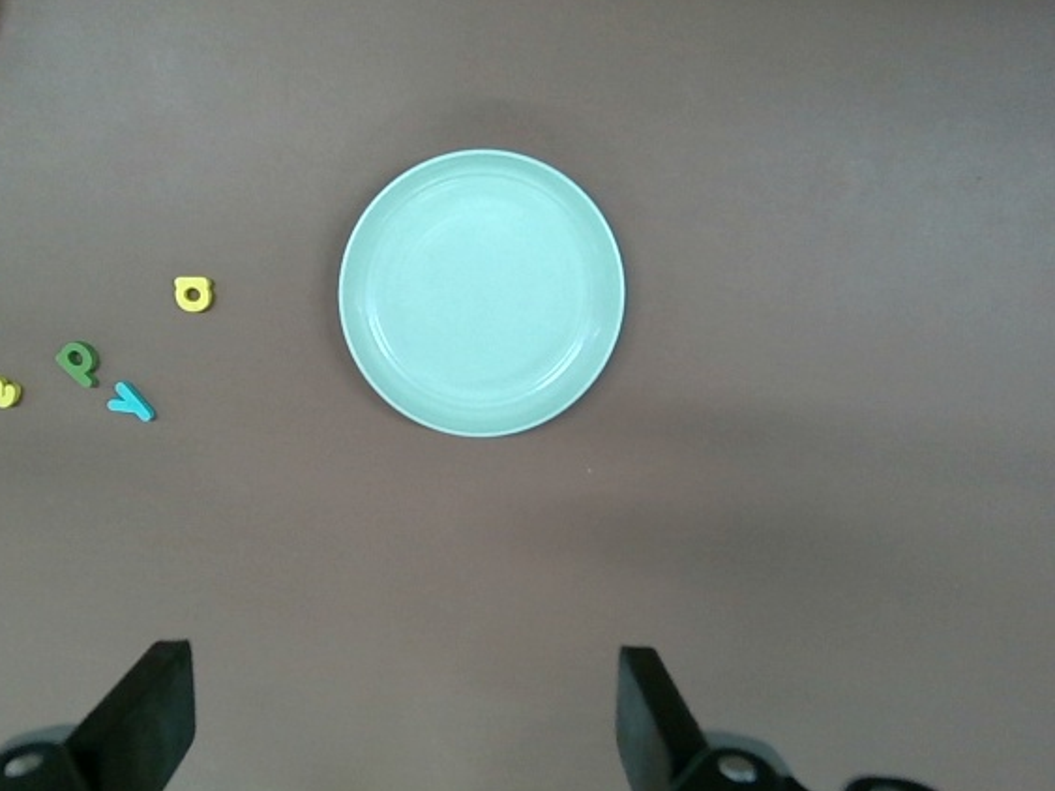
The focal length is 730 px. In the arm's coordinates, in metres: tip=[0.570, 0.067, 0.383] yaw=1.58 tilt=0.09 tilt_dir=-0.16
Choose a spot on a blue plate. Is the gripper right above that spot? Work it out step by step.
Blue plate: at (482, 287)
Spot straight below the gripper: (447, 376)
Offset right in the image ≈ 0.027 m
Offset up in the image ≈ 0.065 m
Image right, in the arm's axes = (cos(yaw), sin(yaw)) = (cos(1.58), sin(1.58)) = (-0.009, 1.000)
Image up, in the arm's axes = (-sin(yaw), cos(yaw)) = (-1.000, -0.009)
Move = offset right · image right + offset up · image up = 0.027 · (-0.009, 1.000) + 0.065 · (-1.000, -0.009) = (-0.065, 0.026) m
New position = tip + move = (0.570, 0.067) + (-0.065, 0.026) = (0.505, 0.093) m
Length of the move = √((-0.065)² + 0.026²) = 0.070 m
Lined up (within 0.02 m)? 0.070 ≥ 0.02, so no
